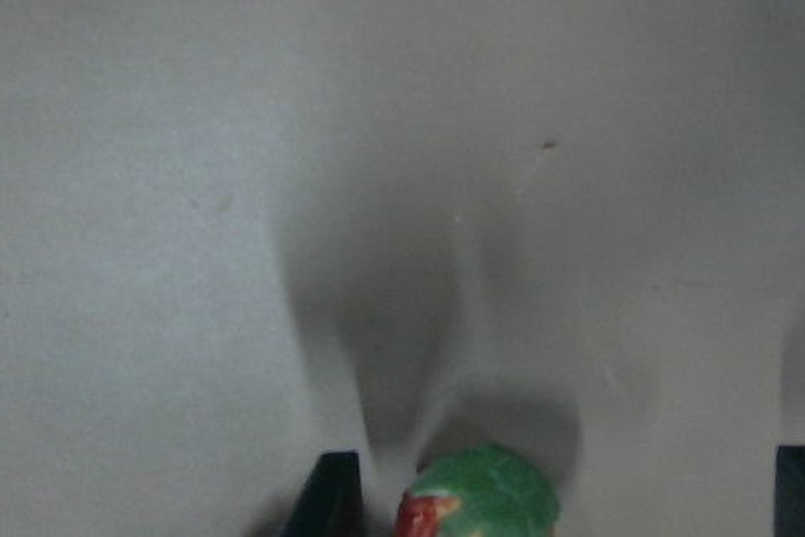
<question>Is the gap between the fingertips and the strawberry smaller than 0.57 in? Answer yes or no.</question>
<answer>no</answer>
